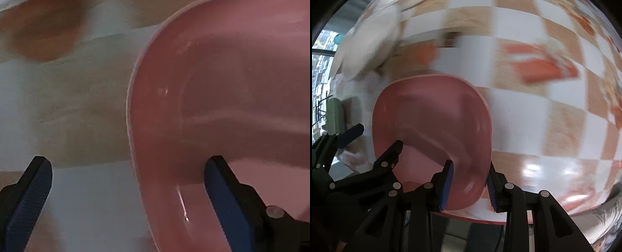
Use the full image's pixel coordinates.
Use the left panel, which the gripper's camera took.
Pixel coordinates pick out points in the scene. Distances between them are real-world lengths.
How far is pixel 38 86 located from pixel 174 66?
0.077 meters

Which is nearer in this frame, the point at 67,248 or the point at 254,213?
the point at 254,213

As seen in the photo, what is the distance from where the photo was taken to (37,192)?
96 millimetres

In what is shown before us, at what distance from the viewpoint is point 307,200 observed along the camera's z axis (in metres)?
0.125

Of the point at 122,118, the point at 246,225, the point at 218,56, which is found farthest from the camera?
the point at 122,118

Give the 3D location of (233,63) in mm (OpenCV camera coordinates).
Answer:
(36, -28, 114)

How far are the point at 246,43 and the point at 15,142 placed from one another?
5.50 inches

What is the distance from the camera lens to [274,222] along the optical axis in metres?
0.068

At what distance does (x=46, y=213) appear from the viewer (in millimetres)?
150

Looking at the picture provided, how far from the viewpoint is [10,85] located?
137 mm

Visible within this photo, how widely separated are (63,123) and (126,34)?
60 mm

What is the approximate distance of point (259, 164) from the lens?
122 millimetres

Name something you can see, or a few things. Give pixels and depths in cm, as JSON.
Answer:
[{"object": "table", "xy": [85, 108], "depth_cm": 13.7}]

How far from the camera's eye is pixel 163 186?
4.95 inches

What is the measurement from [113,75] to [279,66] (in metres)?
0.084

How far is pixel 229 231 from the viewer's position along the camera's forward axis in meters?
0.082

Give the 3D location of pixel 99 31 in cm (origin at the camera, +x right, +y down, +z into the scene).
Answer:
(-2.9, -5.0, 13.0)

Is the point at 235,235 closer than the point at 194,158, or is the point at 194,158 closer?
the point at 235,235
